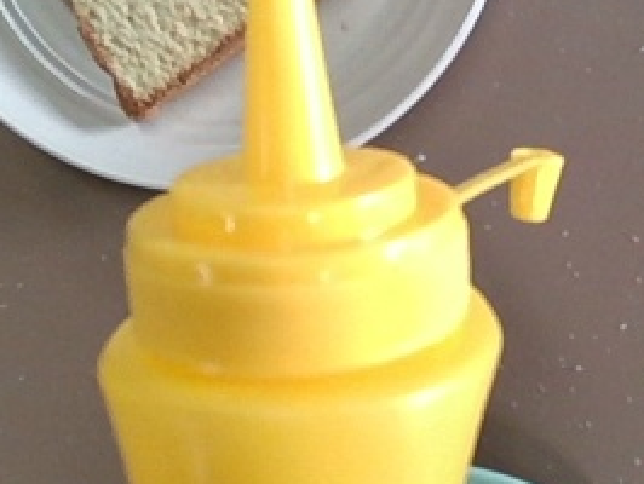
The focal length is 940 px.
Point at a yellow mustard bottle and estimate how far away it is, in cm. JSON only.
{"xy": [296, 371], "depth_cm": 8.7}
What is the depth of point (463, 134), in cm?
31.6
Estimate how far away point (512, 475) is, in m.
0.329
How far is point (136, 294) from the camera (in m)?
0.094
